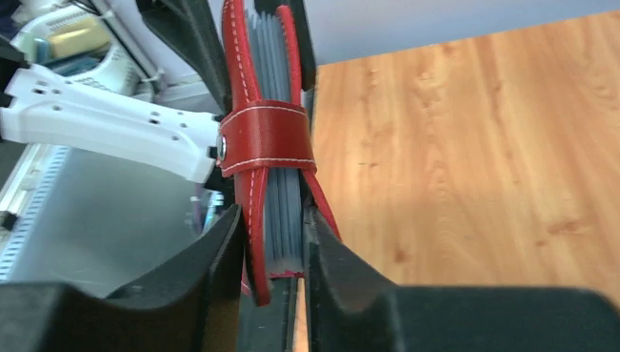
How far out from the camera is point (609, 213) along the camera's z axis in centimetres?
42.5

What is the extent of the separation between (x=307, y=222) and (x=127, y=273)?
1.656ft

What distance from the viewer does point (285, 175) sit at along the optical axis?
0.139 metres

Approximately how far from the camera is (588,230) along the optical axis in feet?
1.383

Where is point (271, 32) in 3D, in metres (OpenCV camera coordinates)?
(-0.013, -0.050, 0.142)

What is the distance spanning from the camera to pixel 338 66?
668 millimetres

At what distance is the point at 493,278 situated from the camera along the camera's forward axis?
421mm

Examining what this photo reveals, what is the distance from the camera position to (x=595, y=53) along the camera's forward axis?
0.537 m

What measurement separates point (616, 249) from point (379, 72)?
37.2 cm

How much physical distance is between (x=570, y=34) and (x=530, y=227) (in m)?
0.305

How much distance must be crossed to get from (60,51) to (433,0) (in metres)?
0.725

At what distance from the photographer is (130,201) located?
2.055ft

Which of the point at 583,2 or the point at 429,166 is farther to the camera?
the point at 583,2

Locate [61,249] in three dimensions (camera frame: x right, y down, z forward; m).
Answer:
(-0.381, 0.112, 0.611)

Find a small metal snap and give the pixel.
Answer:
[223,147]

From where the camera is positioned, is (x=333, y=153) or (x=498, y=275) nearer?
(x=498, y=275)

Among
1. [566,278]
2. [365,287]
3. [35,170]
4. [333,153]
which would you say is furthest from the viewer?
[35,170]

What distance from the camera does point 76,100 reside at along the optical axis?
37.5cm
